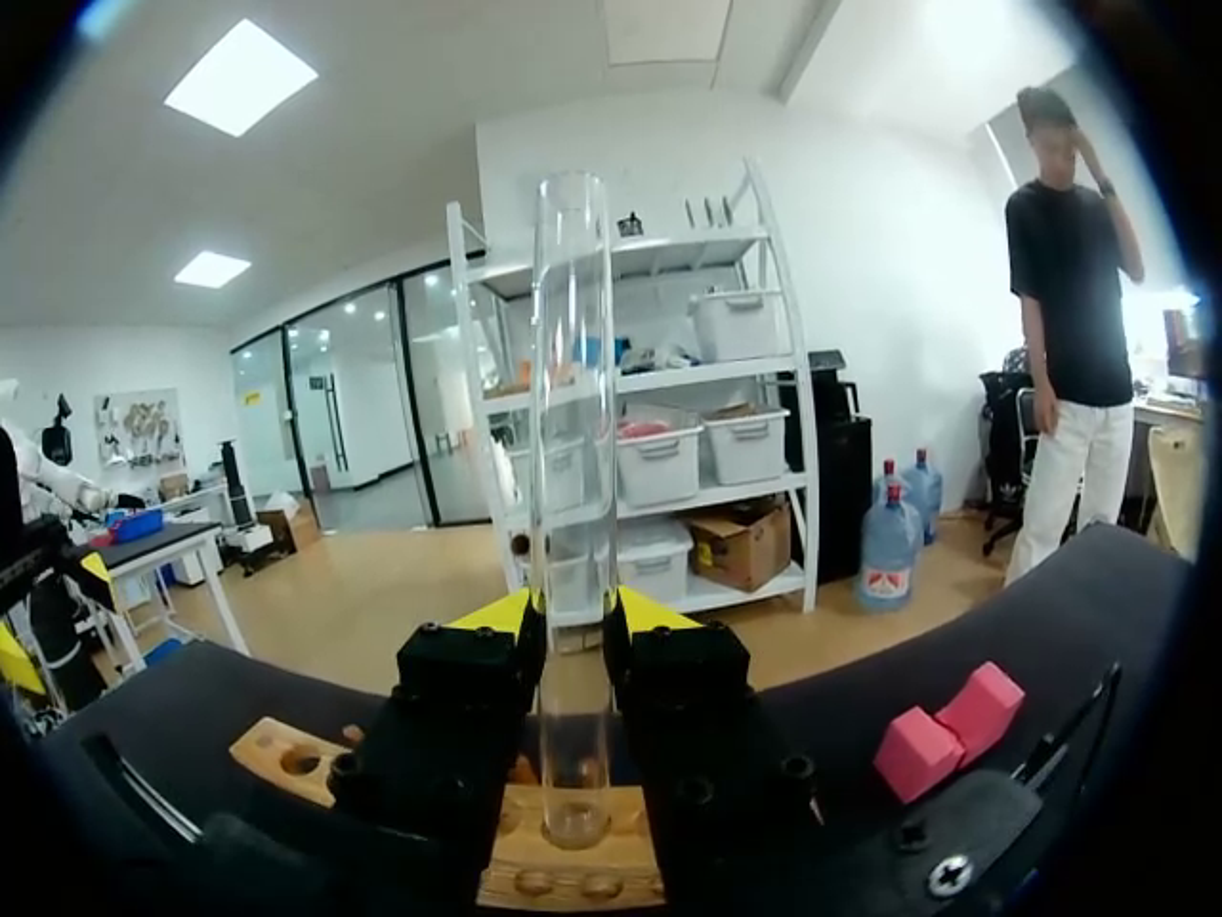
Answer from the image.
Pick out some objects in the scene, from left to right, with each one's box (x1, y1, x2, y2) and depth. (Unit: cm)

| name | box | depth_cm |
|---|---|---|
| brown cardboard box | [256, 504, 321, 554] | 306.8 |
| white metal shelf | [468, 225, 768, 300] | 134.5 |
| white metal shelf | [483, 353, 794, 415] | 130.4 |
| white metal shelf | [506, 472, 808, 531] | 129.6 |
| white plastic storage bin | [617, 518, 693, 602] | 135.3 |
| white plastic storage bin | [617, 418, 701, 506] | 126.1 |
| white metal shelf | [666, 562, 806, 613] | 138.2 |
| brown cardboard box | [685, 499, 790, 592] | 132.1 |
| white plastic storage bin | [691, 290, 783, 363] | 124.3 |
| white plastic storage bin | [703, 409, 789, 485] | 126.2 |
| blue water jug | [855, 483, 920, 611] | 113.8 |
| blue water jug | [901, 449, 943, 544] | 140.2 |

